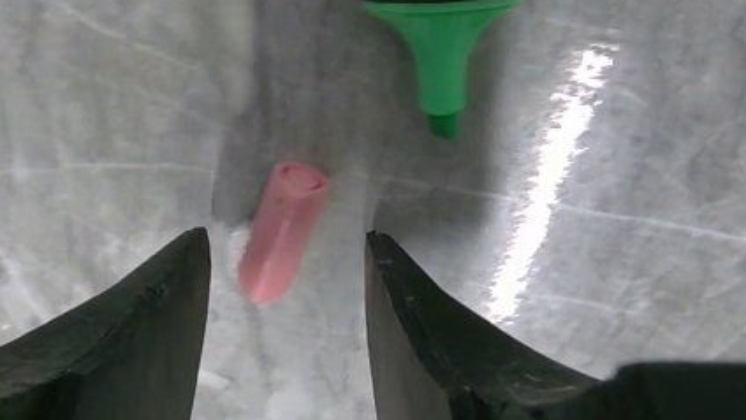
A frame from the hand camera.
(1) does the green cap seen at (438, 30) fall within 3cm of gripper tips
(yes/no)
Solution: no
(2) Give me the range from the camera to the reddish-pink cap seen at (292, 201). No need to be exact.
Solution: approximately 14cm
